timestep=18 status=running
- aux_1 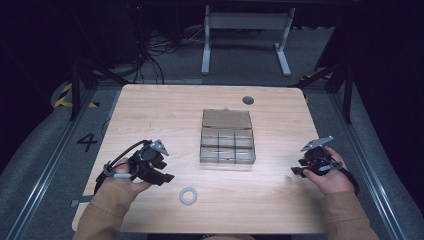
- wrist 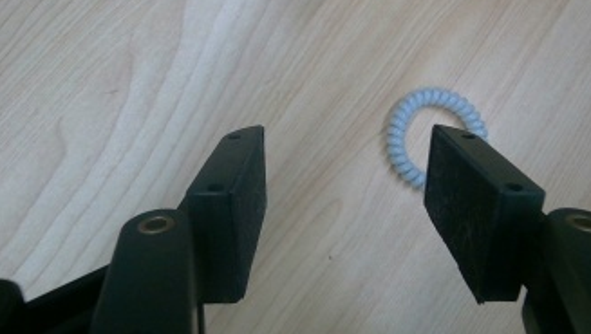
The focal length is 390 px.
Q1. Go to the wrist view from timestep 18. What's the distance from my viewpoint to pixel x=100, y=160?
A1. about 194 mm

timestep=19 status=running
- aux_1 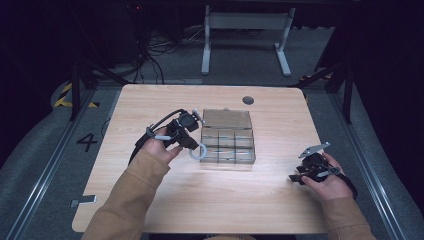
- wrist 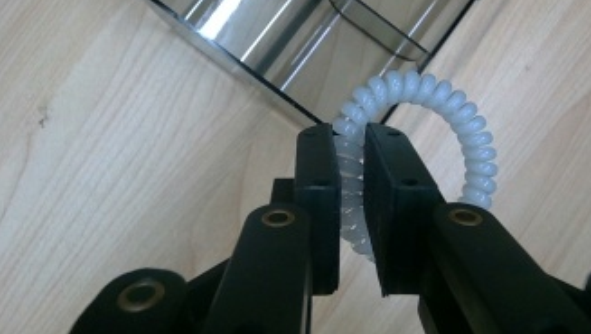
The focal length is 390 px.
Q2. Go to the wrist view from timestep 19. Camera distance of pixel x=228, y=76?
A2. about 210 mm

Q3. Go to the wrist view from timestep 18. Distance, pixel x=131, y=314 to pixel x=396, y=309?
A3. about 158 mm

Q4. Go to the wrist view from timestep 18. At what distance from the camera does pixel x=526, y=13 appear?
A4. about 204 mm

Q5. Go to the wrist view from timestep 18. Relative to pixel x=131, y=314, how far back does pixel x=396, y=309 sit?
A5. about 131 mm

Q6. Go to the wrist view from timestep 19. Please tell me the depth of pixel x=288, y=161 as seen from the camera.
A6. about 208 mm

